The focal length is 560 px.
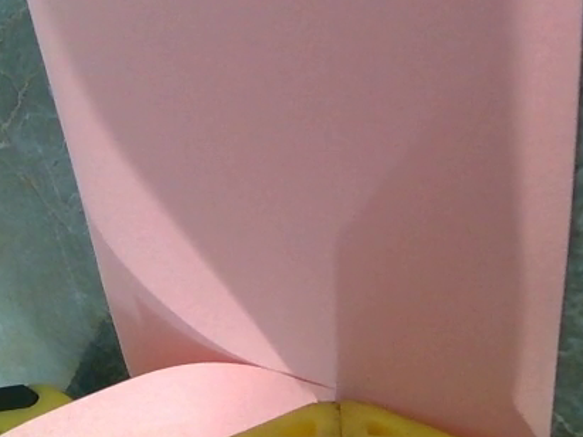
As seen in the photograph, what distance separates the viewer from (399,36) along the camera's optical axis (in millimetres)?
67

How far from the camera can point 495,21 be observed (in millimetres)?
58

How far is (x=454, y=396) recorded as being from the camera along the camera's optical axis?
7.6 cm

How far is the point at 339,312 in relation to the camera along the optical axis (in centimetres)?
8.7

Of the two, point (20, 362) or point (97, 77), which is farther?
point (20, 362)

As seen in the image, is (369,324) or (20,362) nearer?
(369,324)

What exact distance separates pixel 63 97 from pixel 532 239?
10.8 centimetres

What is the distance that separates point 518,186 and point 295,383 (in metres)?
0.056

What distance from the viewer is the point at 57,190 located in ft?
0.481

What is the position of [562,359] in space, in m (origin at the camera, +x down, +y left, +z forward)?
(0.017, -0.032, 0.063)

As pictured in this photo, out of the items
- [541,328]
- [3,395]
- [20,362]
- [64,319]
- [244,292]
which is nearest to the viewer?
[541,328]

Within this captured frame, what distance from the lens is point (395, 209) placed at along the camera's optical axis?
0.074 meters

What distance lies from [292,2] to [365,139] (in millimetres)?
22

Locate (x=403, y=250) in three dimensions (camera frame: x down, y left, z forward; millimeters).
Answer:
(4, -15, 75)

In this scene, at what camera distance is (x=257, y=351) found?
104 millimetres

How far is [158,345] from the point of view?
0.130m

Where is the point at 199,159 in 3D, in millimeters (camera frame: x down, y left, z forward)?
(-10, 16, 100)

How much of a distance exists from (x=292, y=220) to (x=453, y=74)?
0.117 ft

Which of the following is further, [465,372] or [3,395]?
[3,395]

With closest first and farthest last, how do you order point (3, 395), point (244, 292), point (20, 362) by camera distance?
point (244, 292) → point (3, 395) → point (20, 362)

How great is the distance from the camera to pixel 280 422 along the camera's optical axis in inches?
3.21

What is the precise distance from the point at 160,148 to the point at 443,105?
0.198ft
